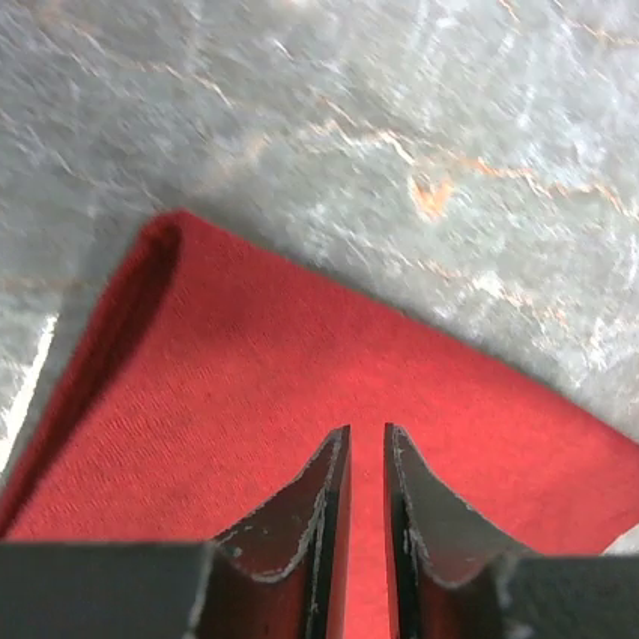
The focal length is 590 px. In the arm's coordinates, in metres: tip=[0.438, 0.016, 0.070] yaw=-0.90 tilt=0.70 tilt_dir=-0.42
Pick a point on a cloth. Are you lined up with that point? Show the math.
Cloth: pixel (221, 354)
Going straight down, the gripper lands at: (258, 343)
Error right in the picture: about -0.013 m
Error up in the picture: about 0.000 m
Picture right, in the arm's axes = (cos(yaw), sin(yaw)) = (cos(-0.90), sin(-0.90)) = (0.622, -0.783)
Picture up, in the arm's axes = (-sin(yaw), cos(yaw)) = (0.783, 0.622)
Move = error right * picture right + error up * picture up = -0.013 * (0.622, -0.783) + 0.000 * (0.783, 0.622) = (-0.008, 0.010) m
Goal = tip + move = (0.438, 0.016) + (-0.008, 0.010) = (0.430, 0.026) m
Length of the move = sqrt((-0.008)^2 + 0.010^2) = 0.013 m
Lined up (within 0.02 m)? 0.013 < 0.02, so yes
